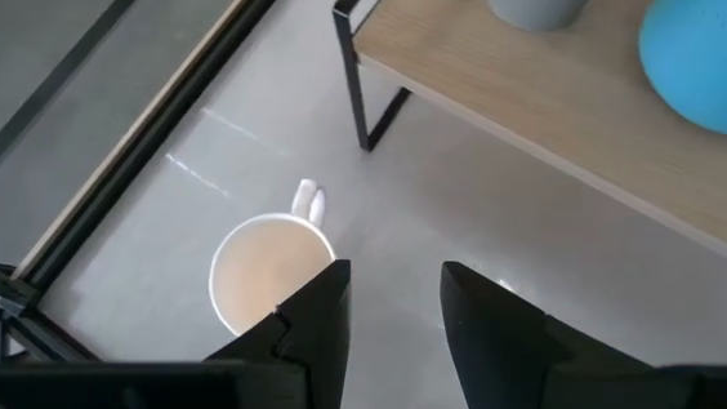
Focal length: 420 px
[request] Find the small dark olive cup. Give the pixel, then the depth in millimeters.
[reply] small dark olive cup not visible
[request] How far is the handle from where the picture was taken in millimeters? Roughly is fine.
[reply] 302 mm
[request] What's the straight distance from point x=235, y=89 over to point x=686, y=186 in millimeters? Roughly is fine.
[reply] 378 mm
